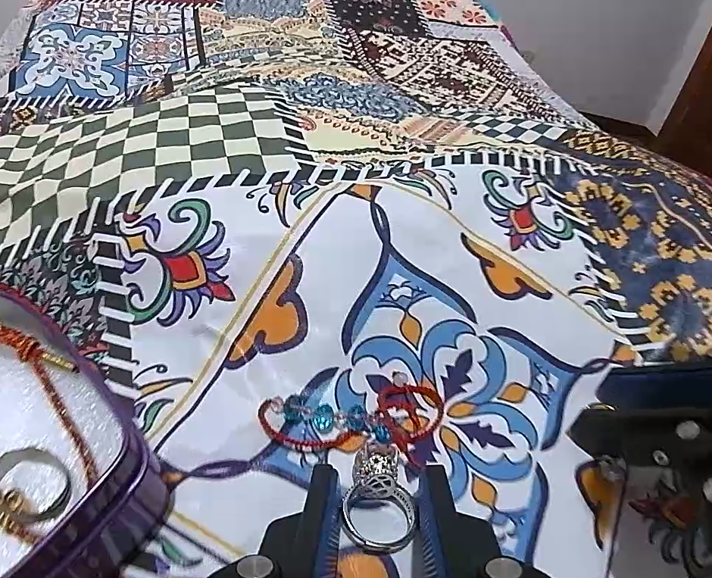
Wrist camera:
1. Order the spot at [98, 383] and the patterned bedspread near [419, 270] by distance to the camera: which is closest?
It's the spot at [98, 383].
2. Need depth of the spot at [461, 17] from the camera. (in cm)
I'd estimate 64 centimeters.
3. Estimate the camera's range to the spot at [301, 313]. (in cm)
Around 15 centimeters.
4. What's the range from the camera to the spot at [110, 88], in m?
Depth: 0.40 meters.
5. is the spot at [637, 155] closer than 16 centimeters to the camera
nope
